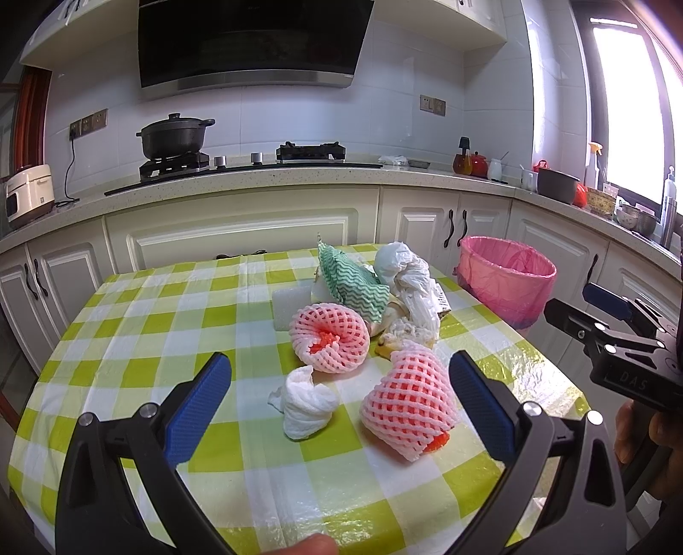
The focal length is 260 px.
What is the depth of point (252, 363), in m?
0.307
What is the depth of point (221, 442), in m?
0.204
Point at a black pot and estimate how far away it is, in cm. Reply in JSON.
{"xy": [176, 135], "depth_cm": 59.6}
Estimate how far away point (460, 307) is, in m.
0.436
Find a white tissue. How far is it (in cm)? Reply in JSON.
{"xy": [307, 405], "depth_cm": 20.8}
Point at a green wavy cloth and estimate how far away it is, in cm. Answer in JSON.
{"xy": [354, 286], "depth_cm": 32.6}
